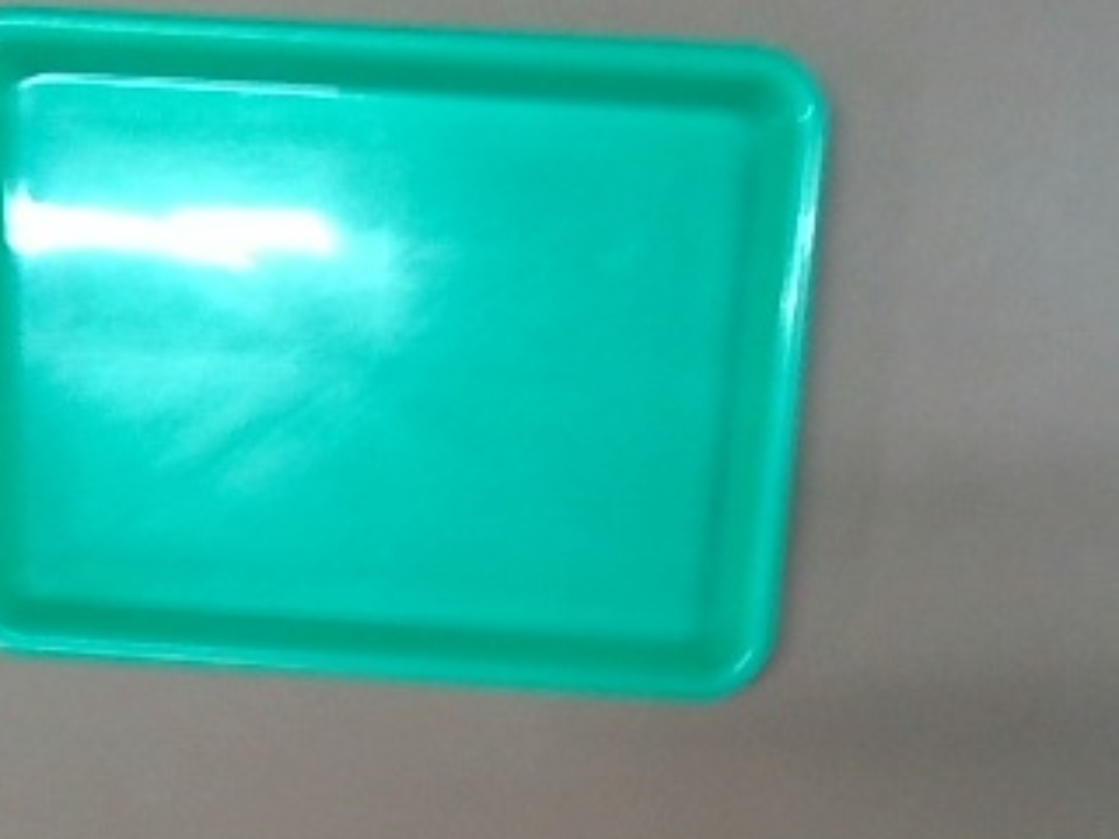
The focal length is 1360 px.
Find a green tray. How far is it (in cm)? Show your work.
Position in the image: (375, 344)
Opposite edges: (355, 672), (390, 30)
Apparent size = sqrt((390 - 355)^2 + (672 - 30)^2) = 643 px
Physical size: about 25.0 cm
Distance = focal length * physical size / apparent size = 1360 * 25.0 / 643 = 52.9 cm
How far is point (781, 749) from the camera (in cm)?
58.4
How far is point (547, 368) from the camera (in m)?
0.553
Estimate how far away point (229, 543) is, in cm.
57.2
